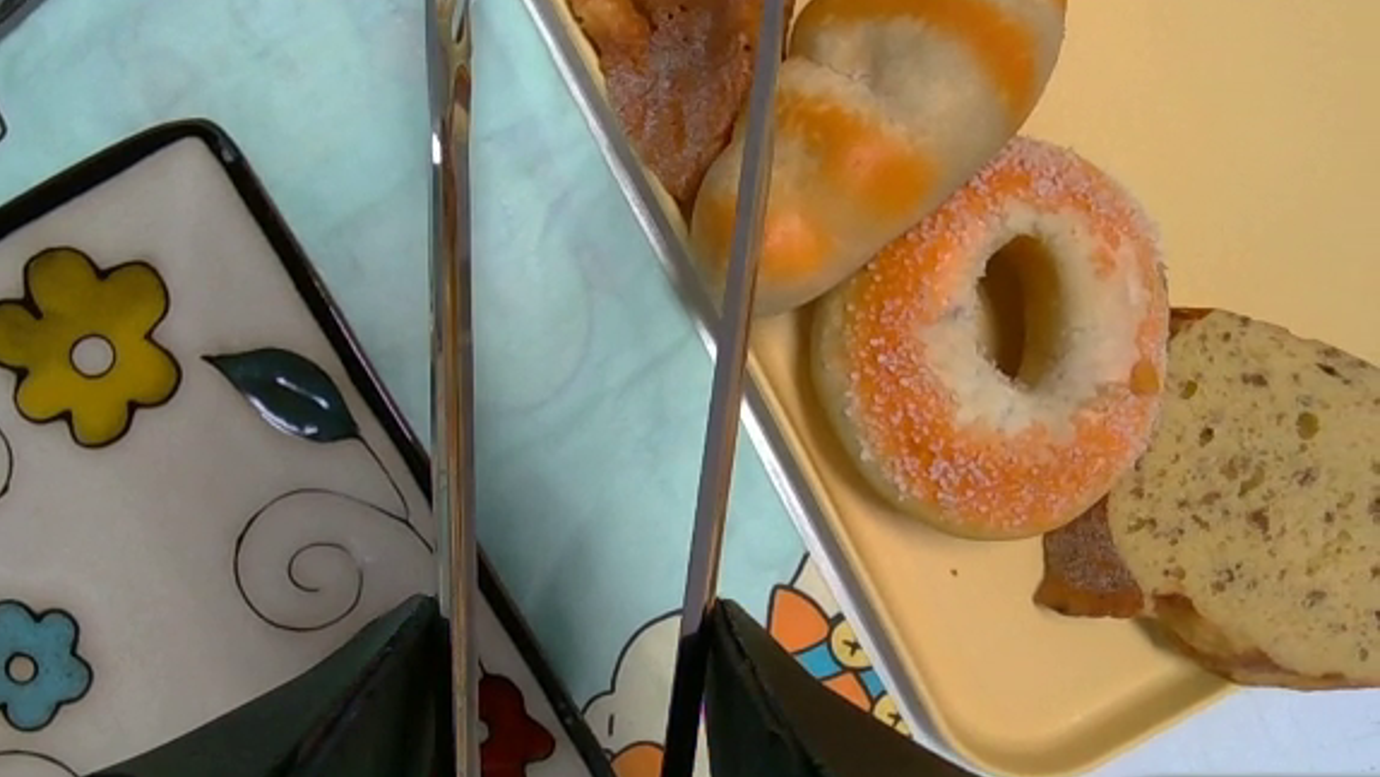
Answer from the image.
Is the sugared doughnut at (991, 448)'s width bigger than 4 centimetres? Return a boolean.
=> true
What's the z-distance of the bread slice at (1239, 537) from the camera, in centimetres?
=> I'd estimate 24 centimetres.
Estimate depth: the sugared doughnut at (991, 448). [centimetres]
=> It's roughly 22 centimetres from the lens.
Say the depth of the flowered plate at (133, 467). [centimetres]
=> Around 24 centimetres.
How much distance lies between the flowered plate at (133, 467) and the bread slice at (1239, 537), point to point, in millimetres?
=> I'd say 285 millimetres.
